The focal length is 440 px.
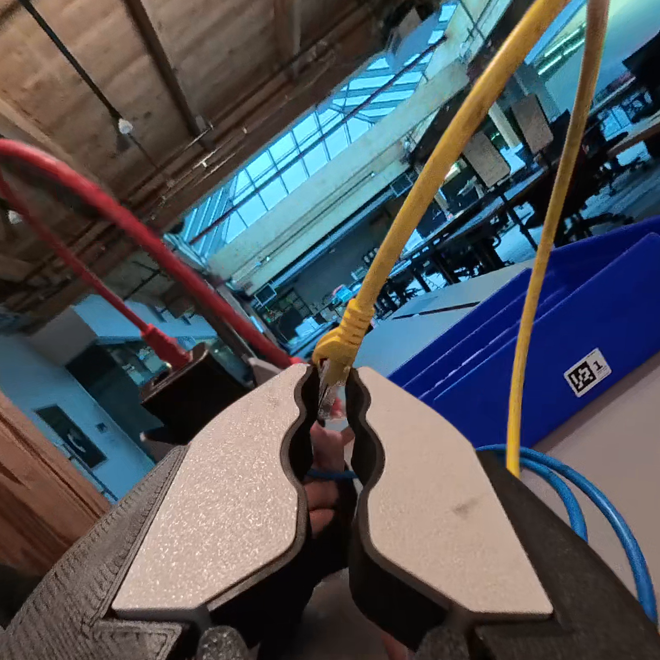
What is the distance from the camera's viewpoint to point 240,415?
0.338ft

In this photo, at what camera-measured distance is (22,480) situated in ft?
2.450

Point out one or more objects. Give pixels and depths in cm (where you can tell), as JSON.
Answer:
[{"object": "red cord", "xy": [121, 215]}, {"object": "switch", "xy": [190, 389], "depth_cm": 25.7}, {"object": "yellow ethernet cord", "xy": [344, 333]}, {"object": "blue bin", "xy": [572, 321], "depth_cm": 40.0}]

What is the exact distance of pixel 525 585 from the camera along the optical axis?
0.200 feet

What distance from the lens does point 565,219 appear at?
359.1 cm

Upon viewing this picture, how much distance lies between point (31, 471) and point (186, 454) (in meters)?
0.903

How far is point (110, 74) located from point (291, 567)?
4.671m

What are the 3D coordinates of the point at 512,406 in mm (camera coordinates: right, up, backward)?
(106, -47, -248)

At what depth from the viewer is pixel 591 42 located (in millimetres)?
141

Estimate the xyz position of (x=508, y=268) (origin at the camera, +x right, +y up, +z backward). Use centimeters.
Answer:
(44.3, 13.3, -111.7)

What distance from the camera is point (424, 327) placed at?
1213mm

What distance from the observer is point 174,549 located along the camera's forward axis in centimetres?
6.7

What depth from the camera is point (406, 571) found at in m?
0.063
